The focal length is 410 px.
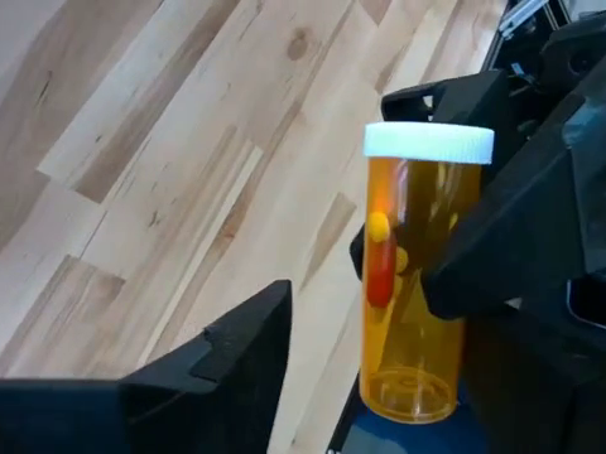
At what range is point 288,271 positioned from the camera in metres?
0.400

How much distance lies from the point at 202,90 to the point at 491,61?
1.540 ft

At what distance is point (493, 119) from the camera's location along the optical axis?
112 millimetres

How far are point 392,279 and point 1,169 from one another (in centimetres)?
28.3

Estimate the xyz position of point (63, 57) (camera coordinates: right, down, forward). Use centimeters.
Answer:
(-16.0, -11.4, 29.0)

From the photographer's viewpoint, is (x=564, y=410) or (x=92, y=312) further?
(x=92, y=312)

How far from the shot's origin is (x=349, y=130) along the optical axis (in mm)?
438

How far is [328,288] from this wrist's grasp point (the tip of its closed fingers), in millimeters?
325

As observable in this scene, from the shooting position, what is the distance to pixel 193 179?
0.344 metres

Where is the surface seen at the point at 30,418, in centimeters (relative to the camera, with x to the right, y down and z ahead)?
(-2.3, 1.6, 3.6)

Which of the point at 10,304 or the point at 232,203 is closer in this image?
the point at 10,304

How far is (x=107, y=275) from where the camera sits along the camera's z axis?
310 millimetres

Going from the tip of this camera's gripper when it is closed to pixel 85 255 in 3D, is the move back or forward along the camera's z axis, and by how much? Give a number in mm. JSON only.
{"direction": "forward", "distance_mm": 193}

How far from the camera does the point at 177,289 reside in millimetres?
339

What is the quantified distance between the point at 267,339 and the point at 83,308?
270 mm

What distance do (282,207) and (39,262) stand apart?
19.3 cm

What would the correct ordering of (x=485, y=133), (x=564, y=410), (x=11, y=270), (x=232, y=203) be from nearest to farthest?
(x=564, y=410) < (x=485, y=133) < (x=11, y=270) < (x=232, y=203)

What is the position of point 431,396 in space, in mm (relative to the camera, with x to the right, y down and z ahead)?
(29, 38, 89)

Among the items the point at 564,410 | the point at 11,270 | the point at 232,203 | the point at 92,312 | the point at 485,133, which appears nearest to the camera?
the point at 564,410

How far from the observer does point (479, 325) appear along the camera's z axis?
85mm

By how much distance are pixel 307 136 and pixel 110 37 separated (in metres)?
0.182

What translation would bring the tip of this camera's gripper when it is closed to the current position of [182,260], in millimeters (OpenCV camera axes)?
(-117, 7, 232)

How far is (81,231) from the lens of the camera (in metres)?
0.299

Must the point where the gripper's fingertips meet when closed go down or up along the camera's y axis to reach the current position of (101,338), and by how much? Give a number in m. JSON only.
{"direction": "down", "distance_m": 0.061}

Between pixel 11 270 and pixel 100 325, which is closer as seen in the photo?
pixel 11 270

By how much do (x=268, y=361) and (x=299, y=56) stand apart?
37.2 cm

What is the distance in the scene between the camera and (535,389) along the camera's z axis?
0.066 meters
